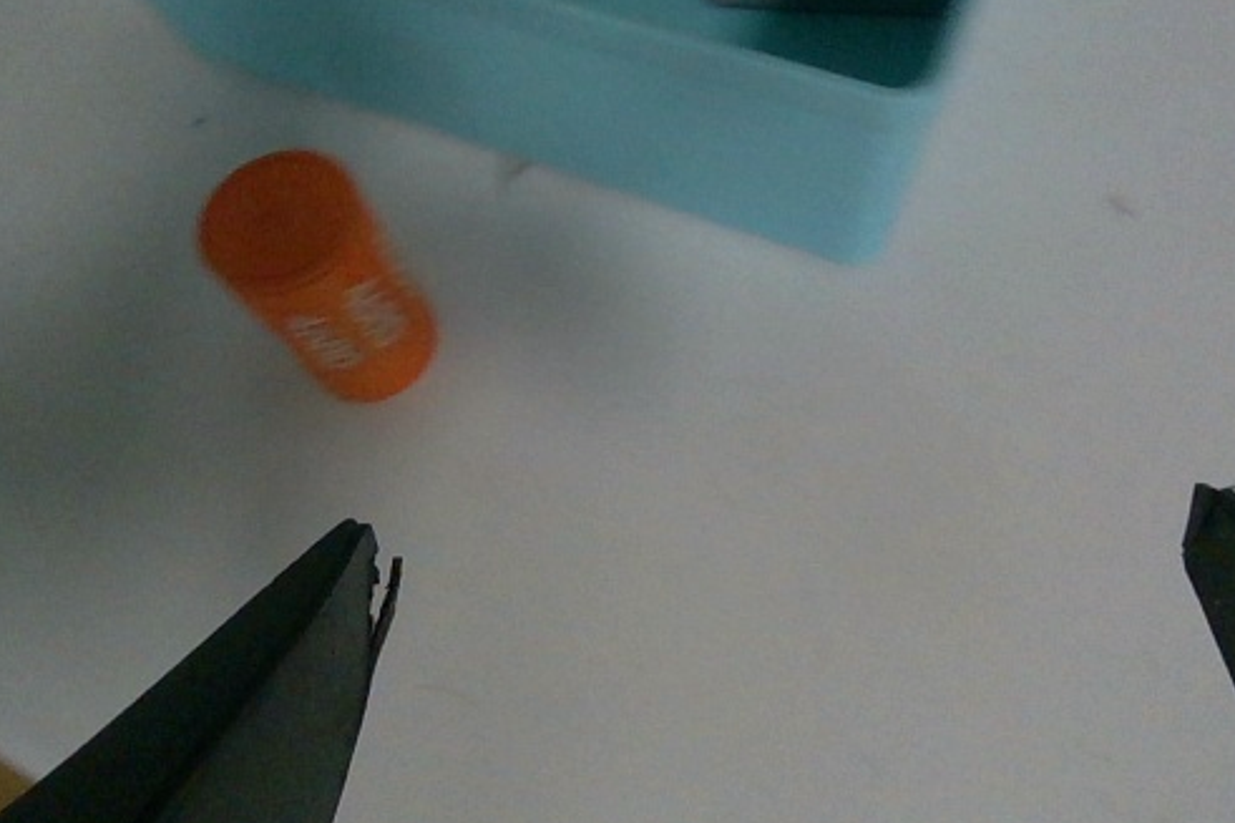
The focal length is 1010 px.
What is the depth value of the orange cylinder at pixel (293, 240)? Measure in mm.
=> 268 mm from the camera.
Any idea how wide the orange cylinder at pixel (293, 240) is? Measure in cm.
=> About 4.2 cm.
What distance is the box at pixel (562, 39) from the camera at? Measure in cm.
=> The depth is 28.4 cm.
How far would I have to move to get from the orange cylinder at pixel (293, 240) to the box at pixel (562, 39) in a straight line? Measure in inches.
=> Straight line: 3.7 in.
